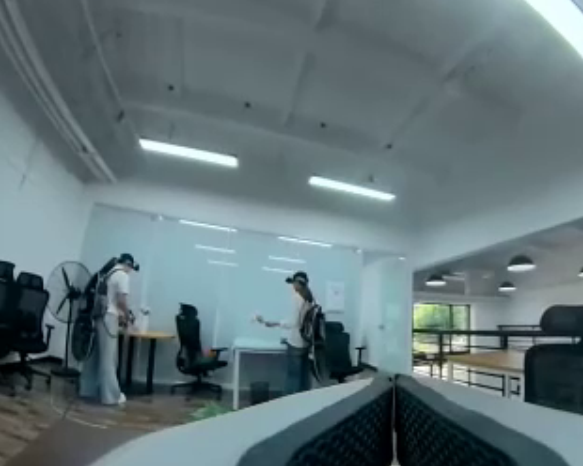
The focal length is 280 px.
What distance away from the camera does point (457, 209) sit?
384.7cm

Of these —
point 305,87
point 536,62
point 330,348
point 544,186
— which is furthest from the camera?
point 330,348

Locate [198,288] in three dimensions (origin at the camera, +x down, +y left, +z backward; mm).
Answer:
(791, 1371, -4243)

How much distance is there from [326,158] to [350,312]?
255.0 cm

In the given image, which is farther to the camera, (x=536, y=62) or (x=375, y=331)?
(x=375, y=331)

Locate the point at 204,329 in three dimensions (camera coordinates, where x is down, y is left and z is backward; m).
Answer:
(1.362, 1.292, -4.104)

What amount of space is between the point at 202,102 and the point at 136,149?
5.216 ft

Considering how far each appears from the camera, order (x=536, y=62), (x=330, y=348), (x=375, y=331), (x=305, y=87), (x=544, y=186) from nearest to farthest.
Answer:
(x=536, y=62)
(x=544, y=186)
(x=305, y=87)
(x=330, y=348)
(x=375, y=331)

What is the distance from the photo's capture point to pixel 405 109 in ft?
10.840

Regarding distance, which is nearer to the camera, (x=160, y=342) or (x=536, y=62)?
(x=536, y=62)

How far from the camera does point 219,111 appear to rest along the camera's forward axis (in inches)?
149.39

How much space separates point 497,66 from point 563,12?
1580mm

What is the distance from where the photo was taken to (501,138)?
10.074 ft

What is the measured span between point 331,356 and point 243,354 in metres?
1.225

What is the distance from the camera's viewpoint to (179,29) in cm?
279.4

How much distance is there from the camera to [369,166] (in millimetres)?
4493

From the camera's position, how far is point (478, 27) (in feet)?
6.368

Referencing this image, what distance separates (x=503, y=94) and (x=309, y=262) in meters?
3.663

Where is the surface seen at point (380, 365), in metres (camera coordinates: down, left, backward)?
(2.609, -1.611, -5.012)

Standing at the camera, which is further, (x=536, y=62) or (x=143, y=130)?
(x=143, y=130)

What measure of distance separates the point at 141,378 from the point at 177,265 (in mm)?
1611

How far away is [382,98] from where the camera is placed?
10.586ft

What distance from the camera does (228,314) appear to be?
4213 millimetres
